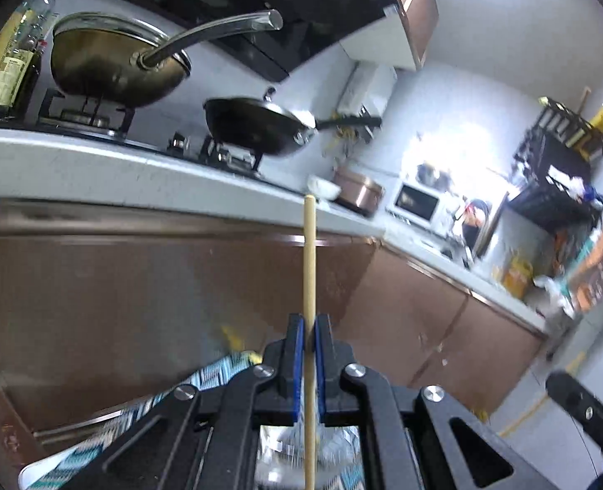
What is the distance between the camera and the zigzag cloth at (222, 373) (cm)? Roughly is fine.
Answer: approx. 43cm
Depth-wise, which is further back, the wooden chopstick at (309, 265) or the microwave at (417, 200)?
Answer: the microwave
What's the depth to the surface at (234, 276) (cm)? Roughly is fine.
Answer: approx. 38cm
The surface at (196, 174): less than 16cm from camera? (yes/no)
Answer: no
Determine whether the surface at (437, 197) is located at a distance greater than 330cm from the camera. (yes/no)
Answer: no
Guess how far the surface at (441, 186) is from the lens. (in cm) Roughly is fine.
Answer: approx. 139cm
